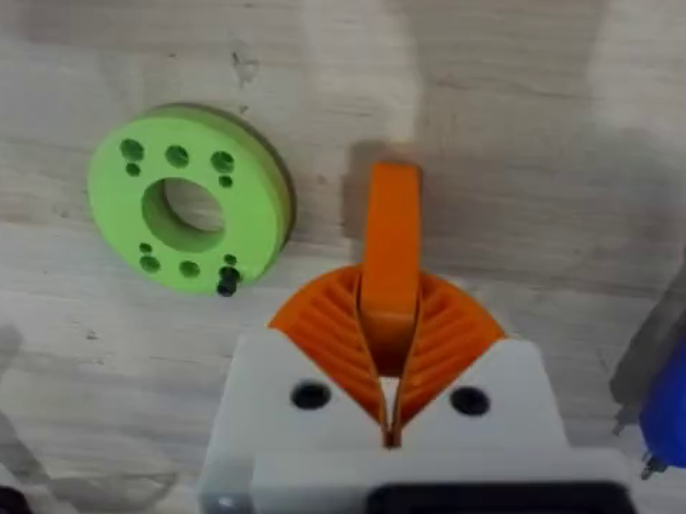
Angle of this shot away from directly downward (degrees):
34
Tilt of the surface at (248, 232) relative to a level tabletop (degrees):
1
